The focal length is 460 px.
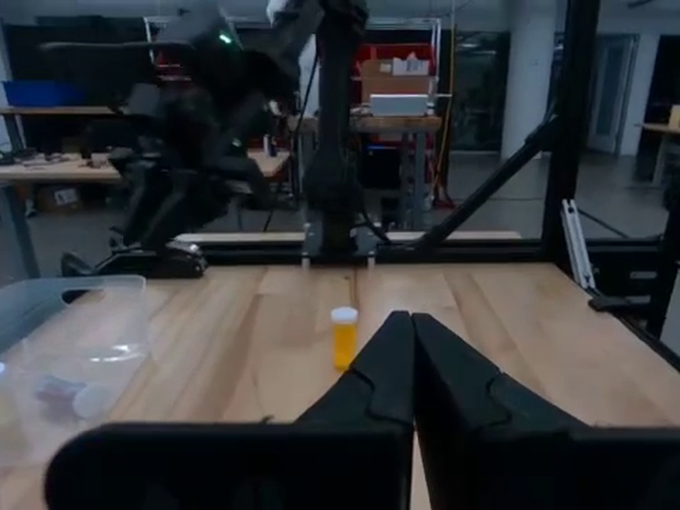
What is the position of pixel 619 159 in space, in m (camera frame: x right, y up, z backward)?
(3.364, 1.151, -5.245)

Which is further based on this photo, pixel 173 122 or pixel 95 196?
pixel 95 196

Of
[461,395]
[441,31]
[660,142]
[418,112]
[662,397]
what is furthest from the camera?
[660,142]

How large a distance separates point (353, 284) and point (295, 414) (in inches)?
12.08

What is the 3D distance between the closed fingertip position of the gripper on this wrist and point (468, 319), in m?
0.492

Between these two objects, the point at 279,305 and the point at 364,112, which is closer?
the point at 279,305

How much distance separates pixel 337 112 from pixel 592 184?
480.9cm

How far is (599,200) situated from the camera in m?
4.198

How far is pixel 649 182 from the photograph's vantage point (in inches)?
190.23

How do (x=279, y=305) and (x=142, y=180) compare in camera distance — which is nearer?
(x=142, y=180)

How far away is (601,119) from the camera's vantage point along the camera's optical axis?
17.103 ft

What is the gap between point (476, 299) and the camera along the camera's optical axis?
0.628 meters

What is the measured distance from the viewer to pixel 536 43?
4830 millimetres

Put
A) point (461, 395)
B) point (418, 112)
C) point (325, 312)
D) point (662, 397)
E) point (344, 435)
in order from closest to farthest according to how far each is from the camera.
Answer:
1. point (344, 435)
2. point (461, 395)
3. point (662, 397)
4. point (325, 312)
5. point (418, 112)

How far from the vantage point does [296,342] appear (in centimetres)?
53.8

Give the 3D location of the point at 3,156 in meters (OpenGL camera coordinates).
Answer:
(-1.815, 0.532, -2.615)

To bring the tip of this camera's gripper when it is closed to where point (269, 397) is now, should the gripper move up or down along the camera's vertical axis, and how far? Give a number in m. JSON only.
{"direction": "down", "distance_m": 0.115}

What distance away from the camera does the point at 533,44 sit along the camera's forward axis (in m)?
4.840

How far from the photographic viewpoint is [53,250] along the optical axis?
3320 mm

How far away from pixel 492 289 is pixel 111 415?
0.497 metres

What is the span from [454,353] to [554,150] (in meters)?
0.717

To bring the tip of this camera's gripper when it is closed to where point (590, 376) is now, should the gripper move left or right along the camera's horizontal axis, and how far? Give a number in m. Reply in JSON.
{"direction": "right", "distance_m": 0.238}

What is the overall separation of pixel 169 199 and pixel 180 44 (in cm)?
14.2

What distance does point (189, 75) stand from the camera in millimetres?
447

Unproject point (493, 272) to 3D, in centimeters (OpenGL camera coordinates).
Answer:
(24.6, -2.8, -71.6)

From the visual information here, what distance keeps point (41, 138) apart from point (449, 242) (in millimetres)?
4518

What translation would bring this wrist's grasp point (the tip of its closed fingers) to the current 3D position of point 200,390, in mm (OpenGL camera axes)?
(-154, -112, -350)
